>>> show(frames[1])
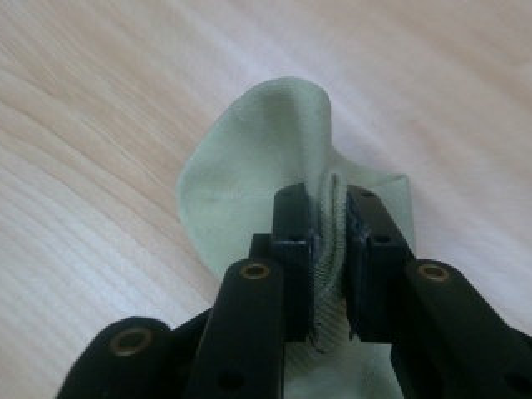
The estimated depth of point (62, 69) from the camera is 7 inches.
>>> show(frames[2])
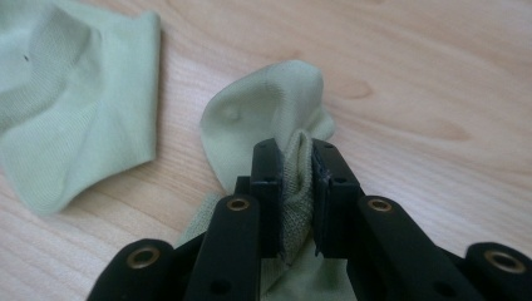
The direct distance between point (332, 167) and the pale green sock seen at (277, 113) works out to 1 inch.
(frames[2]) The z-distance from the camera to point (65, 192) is 4 inches.
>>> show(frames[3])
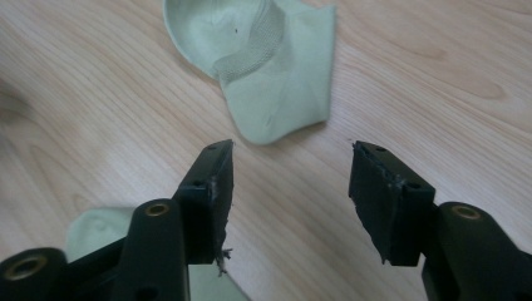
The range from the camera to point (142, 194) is 7 inches.
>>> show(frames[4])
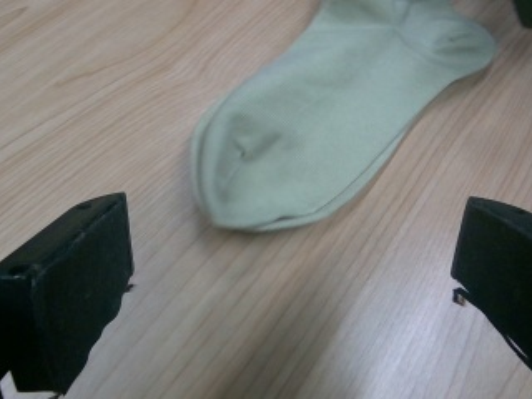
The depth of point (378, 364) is 5 inches.
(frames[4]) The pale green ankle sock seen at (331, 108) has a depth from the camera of 7 inches.
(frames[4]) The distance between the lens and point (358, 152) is 7 inches.
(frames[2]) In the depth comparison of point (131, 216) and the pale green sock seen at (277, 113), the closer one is the pale green sock seen at (277, 113).
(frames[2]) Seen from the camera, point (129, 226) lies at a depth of 4 inches.
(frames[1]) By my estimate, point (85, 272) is 6 inches from the camera.
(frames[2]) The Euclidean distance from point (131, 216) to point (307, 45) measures 5 inches.
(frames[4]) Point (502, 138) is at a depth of 7 inches.
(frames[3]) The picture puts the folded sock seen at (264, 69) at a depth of 7 inches.
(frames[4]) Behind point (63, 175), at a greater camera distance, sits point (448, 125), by 1 inch.
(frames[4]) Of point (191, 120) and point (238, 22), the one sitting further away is point (238, 22).
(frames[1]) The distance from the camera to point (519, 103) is 6 inches.
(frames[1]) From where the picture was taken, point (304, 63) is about 7 inches away.
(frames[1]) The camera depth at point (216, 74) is 7 inches.
